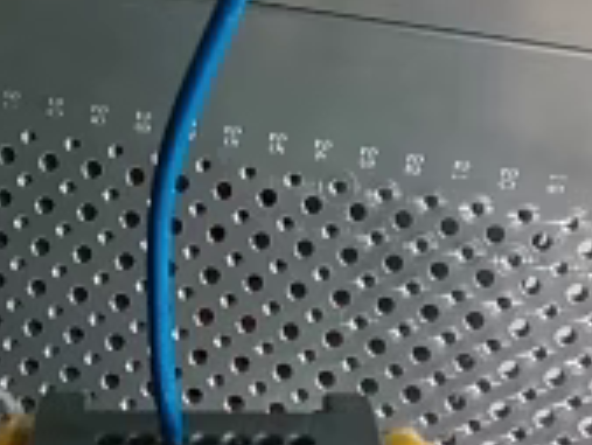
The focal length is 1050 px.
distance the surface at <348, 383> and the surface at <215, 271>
~81mm
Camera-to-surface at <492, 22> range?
~451mm
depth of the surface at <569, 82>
~455mm
